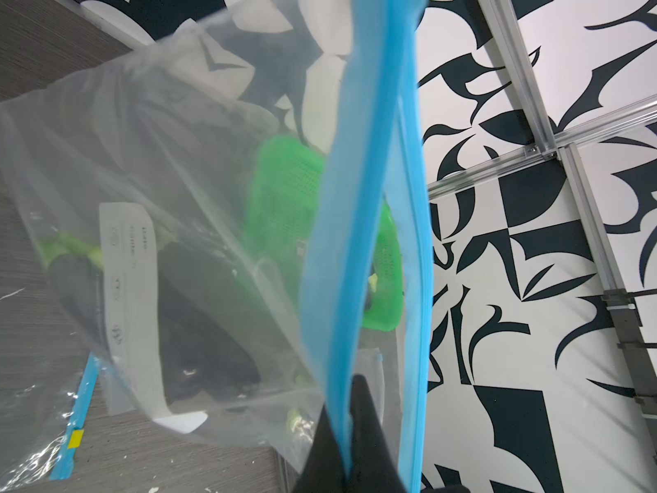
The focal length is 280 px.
ok so point (146,20) and point (598,100), which one is further away from the camera in this shot
point (598,100)

ok so point (552,155) and point (50,370), which one is further away from the camera in this shot
point (552,155)

ok so point (375,416) and point (631,81), which one is further away from the camera in this shot
point (631,81)

